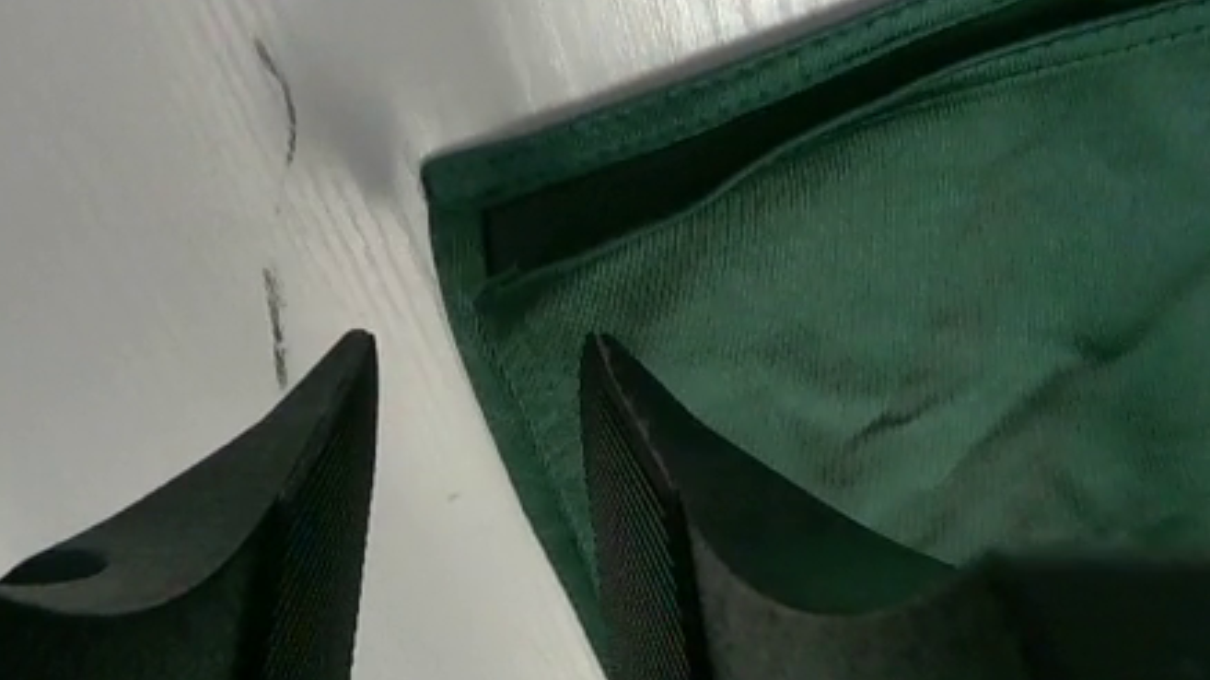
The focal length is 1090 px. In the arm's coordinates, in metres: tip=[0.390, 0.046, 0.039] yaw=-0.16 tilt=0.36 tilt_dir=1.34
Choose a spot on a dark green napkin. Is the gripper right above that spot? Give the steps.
Dark green napkin: pixel (1009, 252)
Going straight down, the gripper lands at: (472, 257)
Gap right in the picture ≈ 0.089 m
Gap up in the picture ≈ -0.001 m
Picture right, in the arm's axes = (cos(yaw), sin(yaw)) = (cos(-0.16), sin(-0.16)) = (0.987, -0.159)
Picture up, in the arm's axes = (-sin(yaw), cos(yaw)) = (0.159, 0.987)
Move = gap right * picture right + gap up * picture up = 0.089 * (0.987, -0.159) + (-0.001) * (0.159, 0.987) = (0.088, -0.015) m
Goal = tip + move = (0.390, 0.046) + (0.088, -0.015) = (0.478, 0.031) m
Distance to move = sqrt(0.088^2 + (-0.015)^2) = 0.089 m
Lined up (within 0.02 m)? 0.089 >= 0.02, so no
